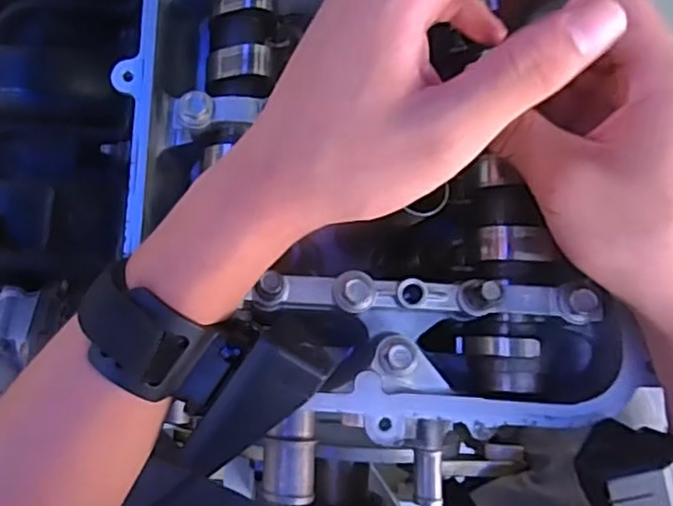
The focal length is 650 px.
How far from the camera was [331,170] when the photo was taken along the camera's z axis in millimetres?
218

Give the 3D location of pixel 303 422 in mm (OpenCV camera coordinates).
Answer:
(-23, 105, 410)

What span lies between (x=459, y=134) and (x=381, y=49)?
1.42 inches

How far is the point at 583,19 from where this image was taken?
205 millimetres

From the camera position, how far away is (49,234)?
0.360m

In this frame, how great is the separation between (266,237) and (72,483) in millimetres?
128

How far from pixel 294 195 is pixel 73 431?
4.85 inches

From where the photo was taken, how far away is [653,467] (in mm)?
284

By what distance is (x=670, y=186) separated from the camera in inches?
10.29

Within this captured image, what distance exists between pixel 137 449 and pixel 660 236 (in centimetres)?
21.6

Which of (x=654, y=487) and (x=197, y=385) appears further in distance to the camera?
(x=654, y=487)

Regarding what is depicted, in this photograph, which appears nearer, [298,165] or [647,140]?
[298,165]

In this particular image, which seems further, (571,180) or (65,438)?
(571,180)

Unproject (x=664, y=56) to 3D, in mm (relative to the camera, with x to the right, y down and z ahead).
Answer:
(115, -72, 259)

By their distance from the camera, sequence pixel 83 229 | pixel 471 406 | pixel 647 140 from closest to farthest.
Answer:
1. pixel 647 140
2. pixel 471 406
3. pixel 83 229

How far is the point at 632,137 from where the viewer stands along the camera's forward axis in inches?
10.41

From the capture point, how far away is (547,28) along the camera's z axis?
20.4cm

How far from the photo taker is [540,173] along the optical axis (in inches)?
10.90

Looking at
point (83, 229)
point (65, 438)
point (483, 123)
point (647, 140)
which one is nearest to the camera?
point (483, 123)

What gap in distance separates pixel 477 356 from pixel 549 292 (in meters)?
0.044

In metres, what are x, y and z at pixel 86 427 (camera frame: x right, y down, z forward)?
(-0.096, 0.067, 0.237)

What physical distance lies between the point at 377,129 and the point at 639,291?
13.0 centimetres

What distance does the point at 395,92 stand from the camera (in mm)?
207
